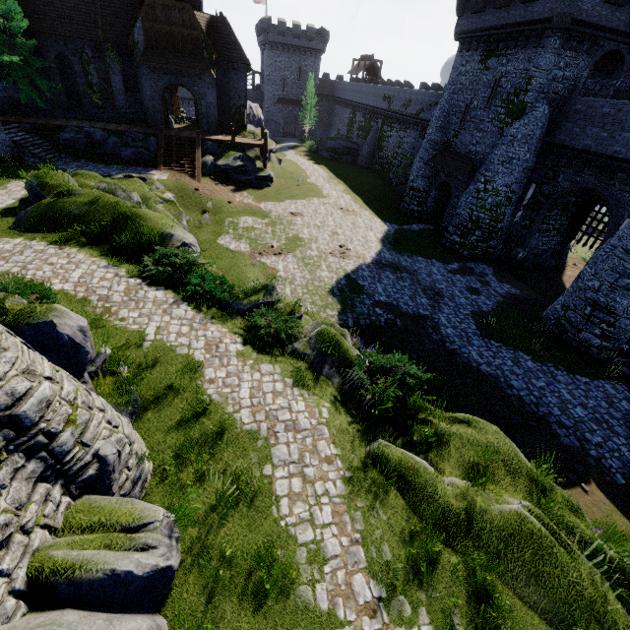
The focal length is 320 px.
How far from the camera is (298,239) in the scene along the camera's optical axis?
75.4 feet

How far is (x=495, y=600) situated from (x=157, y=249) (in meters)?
14.2

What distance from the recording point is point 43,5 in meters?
25.7

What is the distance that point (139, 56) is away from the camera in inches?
1017

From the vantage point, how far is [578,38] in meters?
18.8

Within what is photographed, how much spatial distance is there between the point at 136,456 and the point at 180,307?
6078 millimetres

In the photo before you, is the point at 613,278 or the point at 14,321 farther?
the point at 613,278

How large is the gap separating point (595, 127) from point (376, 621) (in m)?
26.8

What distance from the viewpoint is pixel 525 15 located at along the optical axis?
64.4 feet

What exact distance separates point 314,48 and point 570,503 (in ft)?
233

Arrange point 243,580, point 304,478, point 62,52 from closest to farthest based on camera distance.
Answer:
1. point 243,580
2. point 304,478
3. point 62,52

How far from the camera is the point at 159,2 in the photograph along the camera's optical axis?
2462cm

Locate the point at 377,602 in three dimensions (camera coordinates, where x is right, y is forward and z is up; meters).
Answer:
(1.13, 5.68, -5.19)

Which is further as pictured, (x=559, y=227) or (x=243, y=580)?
(x=559, y=227)

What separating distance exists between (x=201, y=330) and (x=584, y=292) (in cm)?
1894

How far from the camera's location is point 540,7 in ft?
61.2

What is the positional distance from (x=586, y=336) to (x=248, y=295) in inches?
689

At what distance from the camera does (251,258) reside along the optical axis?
1964 cm

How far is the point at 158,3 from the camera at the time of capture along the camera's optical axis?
24641mm

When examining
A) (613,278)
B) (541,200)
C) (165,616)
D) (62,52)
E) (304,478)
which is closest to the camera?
(165,616)

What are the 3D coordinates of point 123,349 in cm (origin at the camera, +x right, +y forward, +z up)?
(-561, 923, -102)

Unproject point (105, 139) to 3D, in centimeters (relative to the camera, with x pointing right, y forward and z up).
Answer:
(-1717, 2586, 1442)

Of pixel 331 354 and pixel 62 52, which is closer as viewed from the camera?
pixel 331 354
